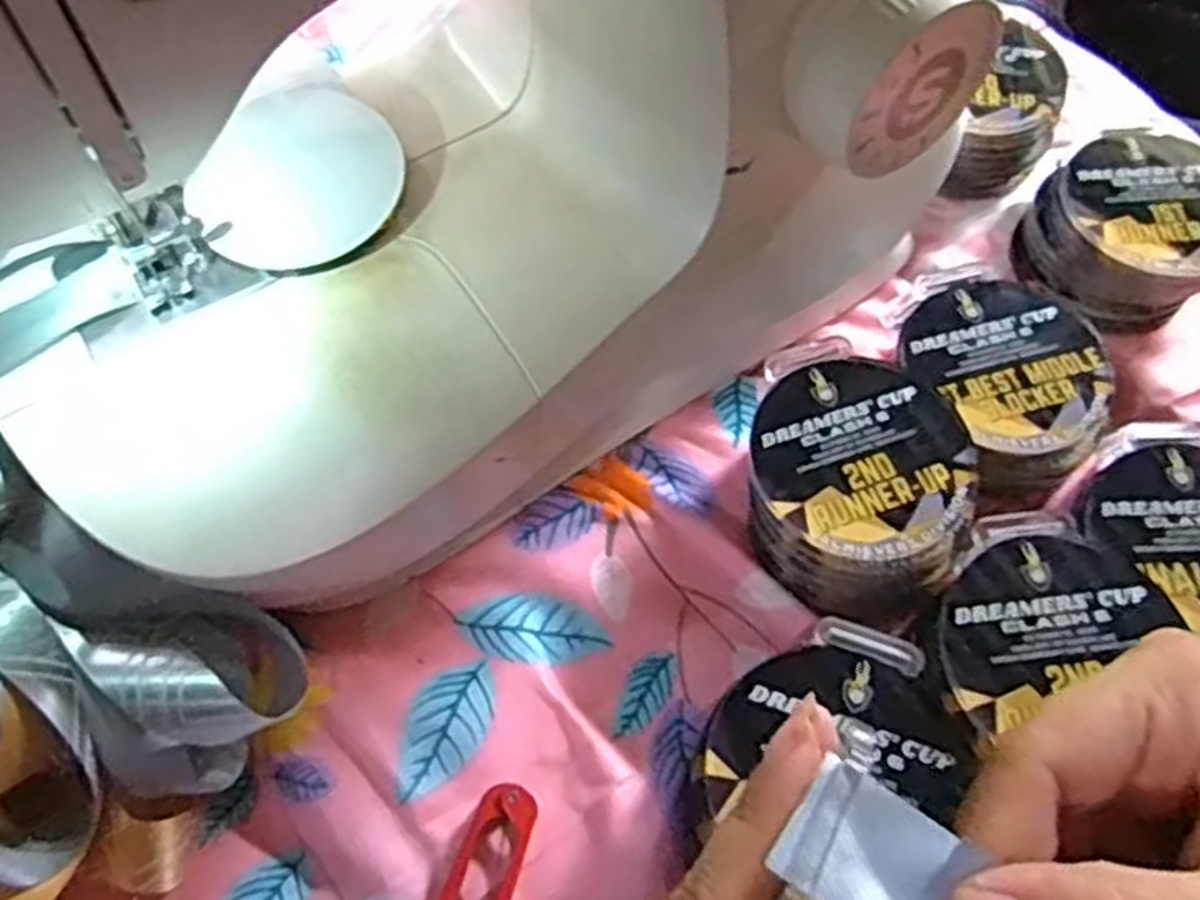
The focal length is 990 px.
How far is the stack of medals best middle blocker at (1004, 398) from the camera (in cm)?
37.7
